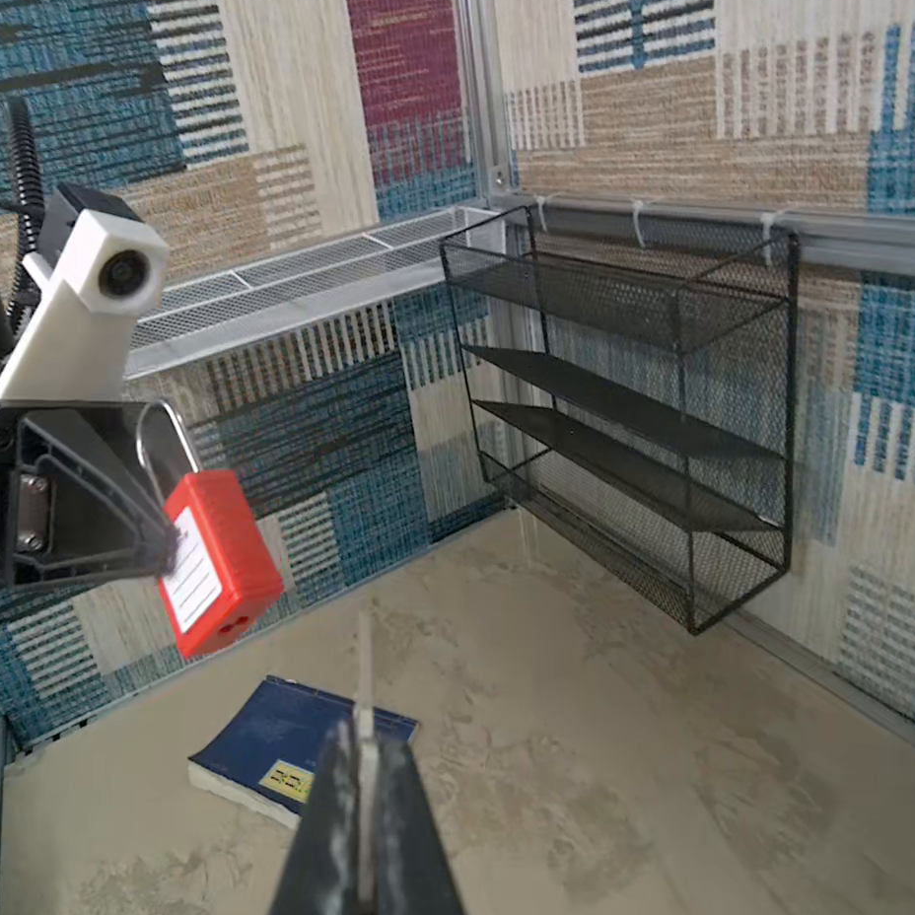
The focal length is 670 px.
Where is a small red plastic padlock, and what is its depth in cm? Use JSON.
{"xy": [220, 585], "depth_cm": 20.8}
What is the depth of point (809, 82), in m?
0.486
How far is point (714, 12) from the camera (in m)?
0.531
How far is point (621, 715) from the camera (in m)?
0.612
